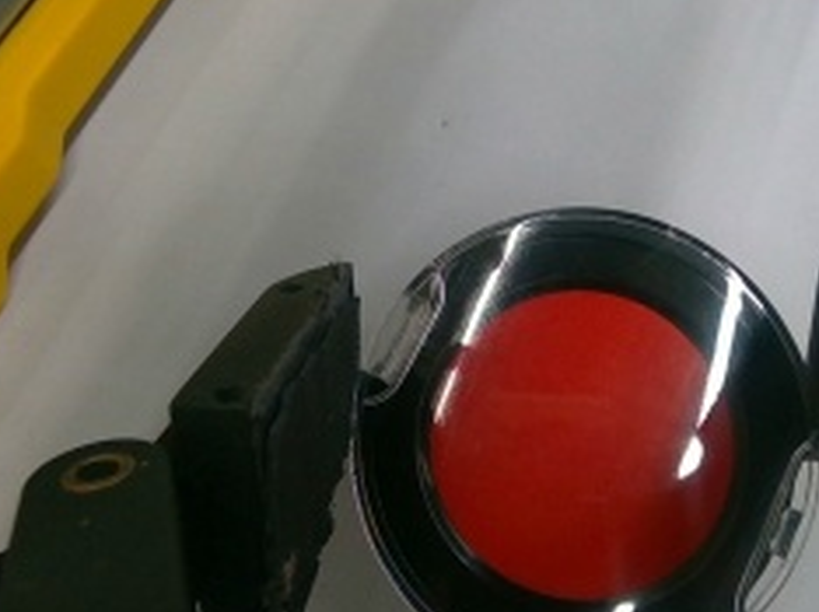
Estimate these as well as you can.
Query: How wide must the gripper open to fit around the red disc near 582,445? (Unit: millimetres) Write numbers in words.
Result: thirty-four millimetres
